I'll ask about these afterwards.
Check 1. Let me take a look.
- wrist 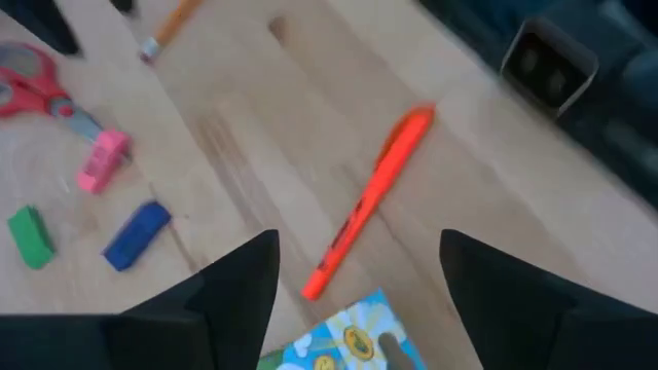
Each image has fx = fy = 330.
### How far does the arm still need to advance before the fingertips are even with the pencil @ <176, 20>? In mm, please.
The forward offset of the pencil @ <176, 20> from the gripper's fingertips along the gripper's axis is 214 millimeters.

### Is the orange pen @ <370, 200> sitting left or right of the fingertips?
The orange pen @ <370, 200> is positioned to the gripper's right.

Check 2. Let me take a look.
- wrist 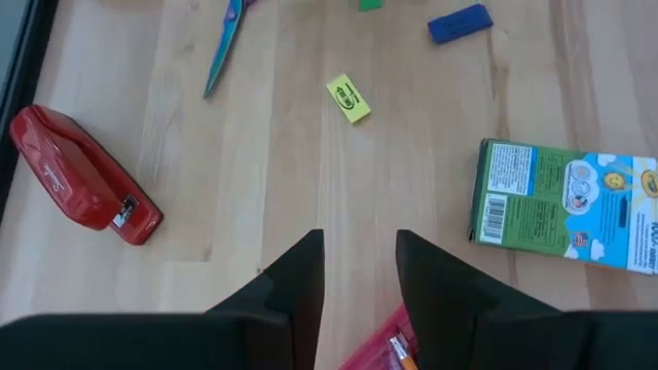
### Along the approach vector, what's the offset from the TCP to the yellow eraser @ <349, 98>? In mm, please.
Along the tool axis, the yellow eraser @ <349, 98> sits beyond the tool tip by 194 millimeters.

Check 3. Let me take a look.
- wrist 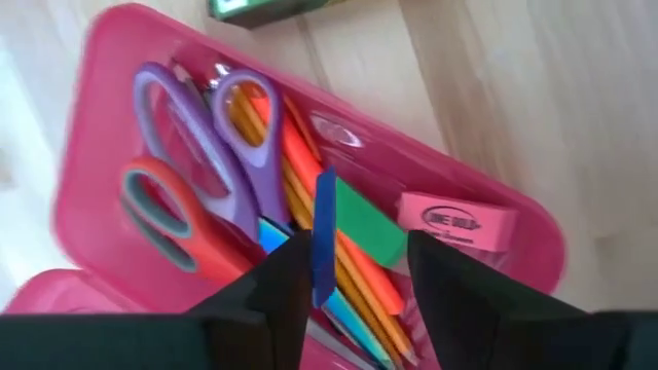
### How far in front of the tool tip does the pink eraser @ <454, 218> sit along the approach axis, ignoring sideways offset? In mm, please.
Ignoring sideways offset, the pink eraser @ <454, 218> is ahead of the fingertips along the approach axis by 39 millimeters.

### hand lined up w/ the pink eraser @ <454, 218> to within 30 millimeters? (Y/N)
N.

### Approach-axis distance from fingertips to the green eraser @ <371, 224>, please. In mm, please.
Counting only the direction the gripper points, the green eraser @ <371, 224> is ahead of the jaw tips by 41 millimeters.

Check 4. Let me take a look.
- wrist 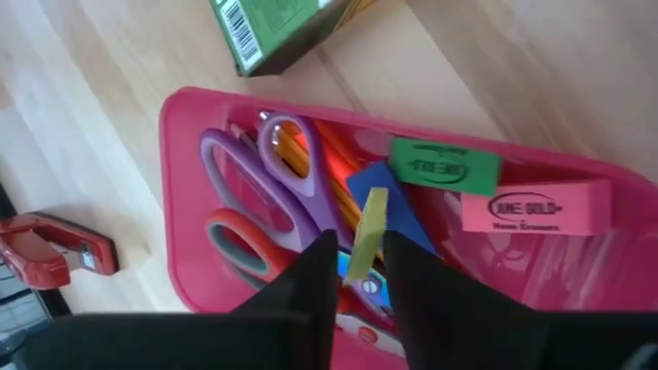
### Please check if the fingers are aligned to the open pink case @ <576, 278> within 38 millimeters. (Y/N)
N.

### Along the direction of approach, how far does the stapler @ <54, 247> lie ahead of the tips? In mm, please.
Along where the gripper points, the separation between its tips and the stapler @ <54, 247> is 180 millimeters.

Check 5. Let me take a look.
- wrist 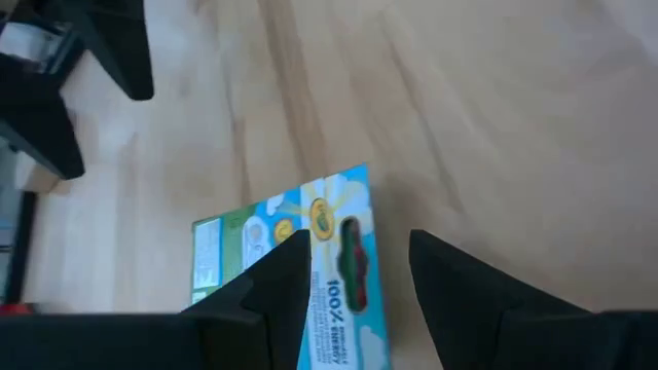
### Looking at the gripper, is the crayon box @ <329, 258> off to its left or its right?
To reach the crayon box @ <329, 258>, the hand has to go left.

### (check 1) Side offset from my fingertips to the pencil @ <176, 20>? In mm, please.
The left/right displacement of the pencil @ <176, 20> relative to the tool tip is 142 millimeters left.

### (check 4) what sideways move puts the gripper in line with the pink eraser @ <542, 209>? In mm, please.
The arm's lateral step to align the jaws with the pink eraser @ <542, 209> is 70 millimeters right.

